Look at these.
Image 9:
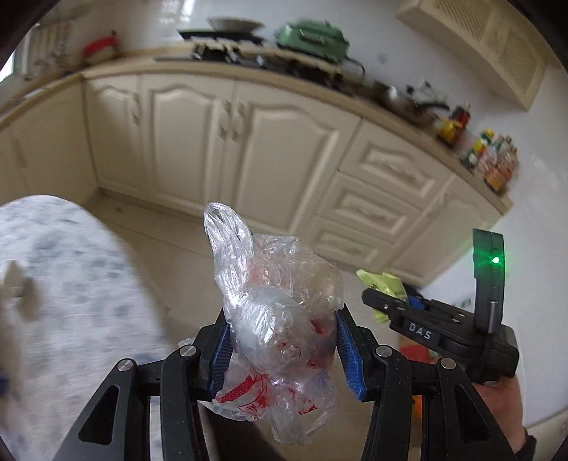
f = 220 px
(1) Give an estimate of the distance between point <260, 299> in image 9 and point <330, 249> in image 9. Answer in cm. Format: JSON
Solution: {"answer_cm": 95.0}
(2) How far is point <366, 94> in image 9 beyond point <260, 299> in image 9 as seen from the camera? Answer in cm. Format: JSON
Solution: {"answer_cm": 67.1}
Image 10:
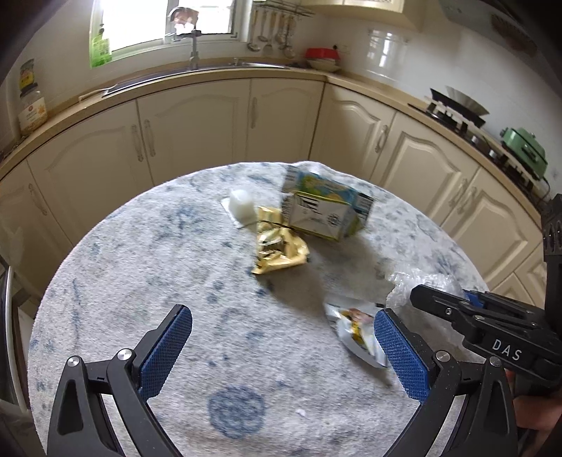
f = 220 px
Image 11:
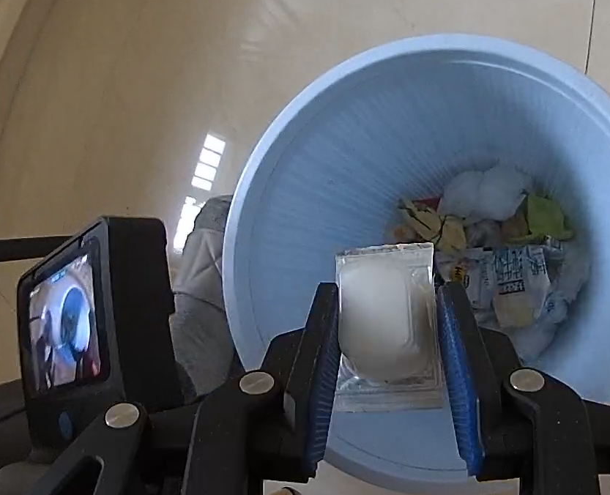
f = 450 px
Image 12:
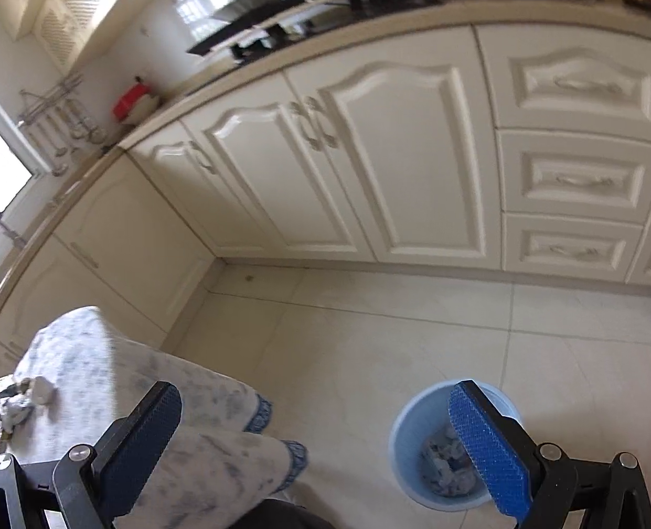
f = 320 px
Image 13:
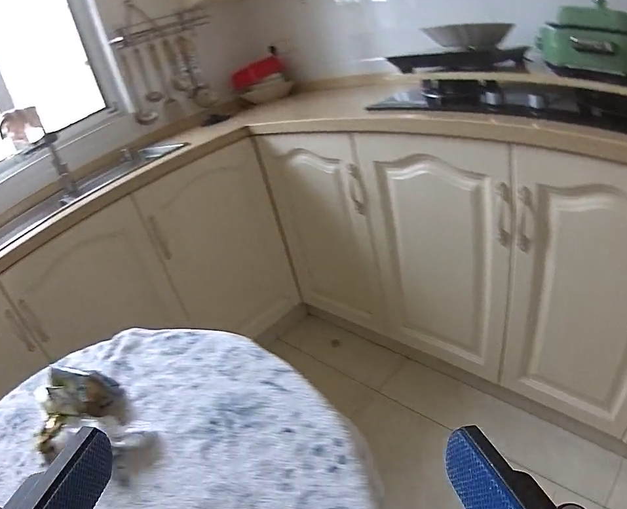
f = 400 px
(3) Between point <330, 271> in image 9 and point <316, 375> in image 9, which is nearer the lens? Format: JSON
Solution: {"answer": "point <316, 375> in image 9"}
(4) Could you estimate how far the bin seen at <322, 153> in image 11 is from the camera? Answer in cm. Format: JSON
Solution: {"answer_cm": 29.0}
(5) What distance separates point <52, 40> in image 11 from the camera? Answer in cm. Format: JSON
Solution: {"answer_cm": 91.4}
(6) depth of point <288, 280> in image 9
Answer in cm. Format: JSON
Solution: {"answer_cm": 10.7}
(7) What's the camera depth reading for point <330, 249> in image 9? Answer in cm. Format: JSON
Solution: {"answer_cm": 101.6}
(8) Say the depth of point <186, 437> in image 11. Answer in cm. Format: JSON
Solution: {"answer_cm": 7.7}
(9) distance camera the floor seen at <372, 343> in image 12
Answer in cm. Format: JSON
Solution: {"answer_cm": 95.3}
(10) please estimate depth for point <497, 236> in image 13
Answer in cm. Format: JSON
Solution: {"answer_cm": 80.8}
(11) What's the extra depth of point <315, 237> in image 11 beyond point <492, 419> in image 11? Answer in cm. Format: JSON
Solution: {"answer_cm": 26.2}
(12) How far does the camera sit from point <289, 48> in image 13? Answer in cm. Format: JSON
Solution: {"answer_cm": 165.0}
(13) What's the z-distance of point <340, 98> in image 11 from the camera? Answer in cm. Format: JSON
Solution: {"answer_cm": 24.9}
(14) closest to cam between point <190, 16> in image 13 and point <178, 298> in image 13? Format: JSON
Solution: {"answer": "point <178, 298> in image 13"}
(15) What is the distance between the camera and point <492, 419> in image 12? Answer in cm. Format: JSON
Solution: {"answer_cm": 7.7}
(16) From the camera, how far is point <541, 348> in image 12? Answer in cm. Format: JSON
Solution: {"answer_cm": 72.3}
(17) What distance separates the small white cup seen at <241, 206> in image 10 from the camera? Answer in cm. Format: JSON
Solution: {"answer_cm": 21.2}
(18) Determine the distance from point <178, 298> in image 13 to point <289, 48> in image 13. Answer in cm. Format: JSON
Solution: {"answer_cm": 120.4}
